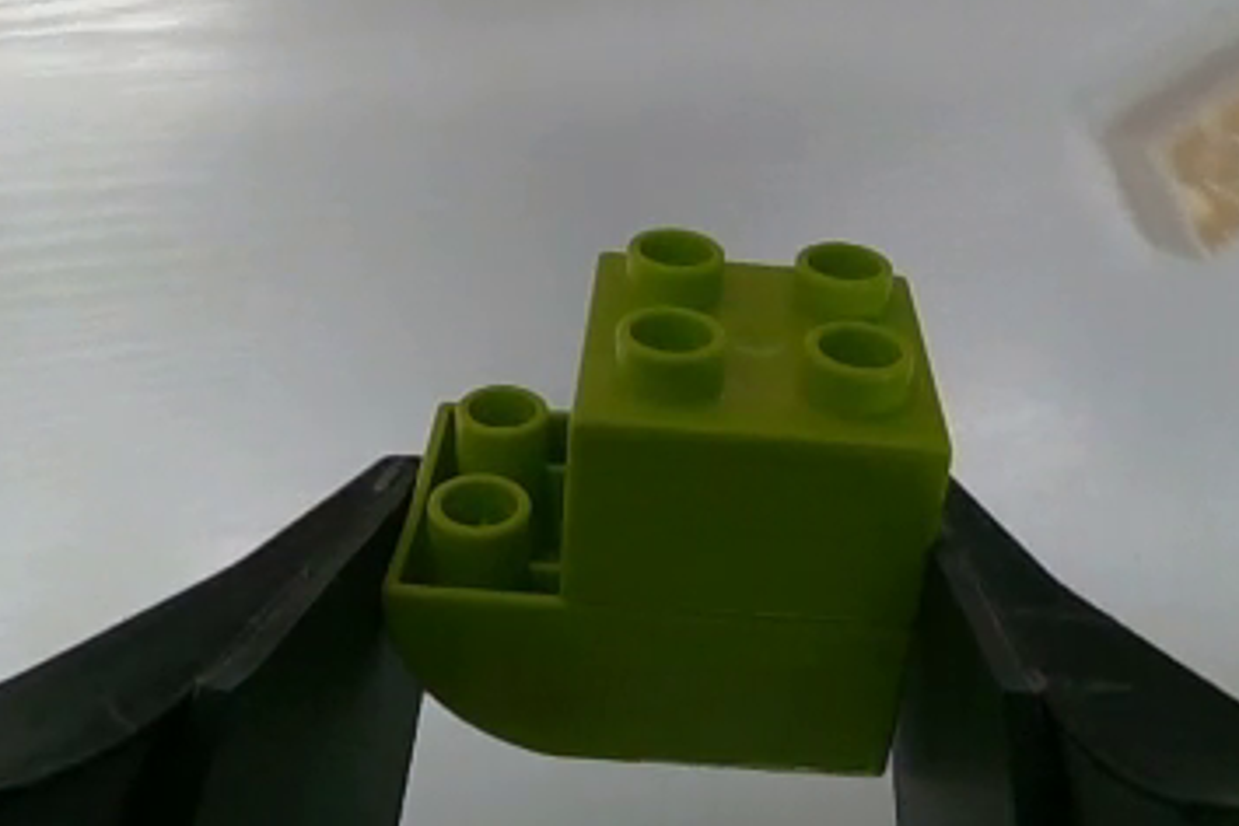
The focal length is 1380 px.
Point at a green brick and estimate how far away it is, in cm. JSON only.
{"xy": [754, 453], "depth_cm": 11.3}
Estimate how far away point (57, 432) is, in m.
0.269
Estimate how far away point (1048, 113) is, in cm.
30.9
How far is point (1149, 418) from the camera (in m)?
0.337
